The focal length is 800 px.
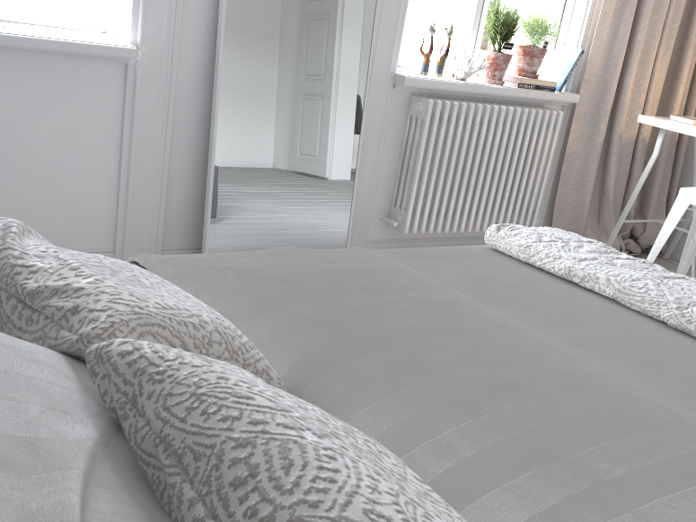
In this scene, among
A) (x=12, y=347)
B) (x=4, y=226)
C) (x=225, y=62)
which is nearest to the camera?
(x=12, y=347)

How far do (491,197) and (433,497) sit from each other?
314 cm

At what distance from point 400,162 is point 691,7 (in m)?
1.81

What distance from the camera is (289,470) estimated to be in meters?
0.58

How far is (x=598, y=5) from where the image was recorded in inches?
152

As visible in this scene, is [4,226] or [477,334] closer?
[4,226]

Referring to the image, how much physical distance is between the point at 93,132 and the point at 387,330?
75.4 inches

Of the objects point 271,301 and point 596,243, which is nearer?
point 271,301

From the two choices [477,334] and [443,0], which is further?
[443,0]

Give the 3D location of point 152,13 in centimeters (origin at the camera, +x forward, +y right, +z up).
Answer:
(274, -67, 85)

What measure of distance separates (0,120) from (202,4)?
804 millimetres

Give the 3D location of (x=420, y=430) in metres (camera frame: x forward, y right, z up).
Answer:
(0.98, 0.09, -0.21)

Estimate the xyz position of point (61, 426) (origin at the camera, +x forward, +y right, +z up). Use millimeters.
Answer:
(684, -249, -144)

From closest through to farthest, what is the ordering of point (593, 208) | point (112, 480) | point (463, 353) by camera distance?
1. point (112, 480)
2. point (463, 353)
3. point (593, 208)

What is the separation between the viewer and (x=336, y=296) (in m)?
1.35

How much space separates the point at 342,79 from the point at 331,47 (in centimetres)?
13

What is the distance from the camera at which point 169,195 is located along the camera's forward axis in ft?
9.92

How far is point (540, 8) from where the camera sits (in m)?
3.71

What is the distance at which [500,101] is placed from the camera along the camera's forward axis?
3777 mm

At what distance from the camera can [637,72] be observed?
4.04 meters

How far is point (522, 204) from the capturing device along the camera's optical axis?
12.9 feet

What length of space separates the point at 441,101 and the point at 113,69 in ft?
4.51

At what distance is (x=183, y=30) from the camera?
2.84m
